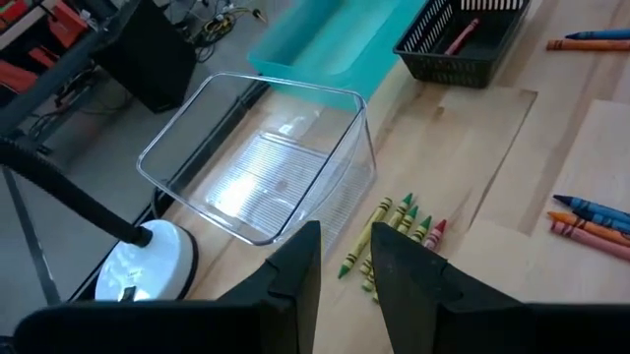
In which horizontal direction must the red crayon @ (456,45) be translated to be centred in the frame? Left
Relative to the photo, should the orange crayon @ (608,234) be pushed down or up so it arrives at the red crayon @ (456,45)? Up
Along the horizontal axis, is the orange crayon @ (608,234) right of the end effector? Yes
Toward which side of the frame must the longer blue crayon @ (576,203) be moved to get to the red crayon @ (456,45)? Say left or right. Left
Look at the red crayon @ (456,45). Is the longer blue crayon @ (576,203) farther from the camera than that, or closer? Closer
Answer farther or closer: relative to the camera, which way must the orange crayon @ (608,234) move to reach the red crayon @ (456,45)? Farther
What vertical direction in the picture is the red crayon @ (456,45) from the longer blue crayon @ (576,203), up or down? Up
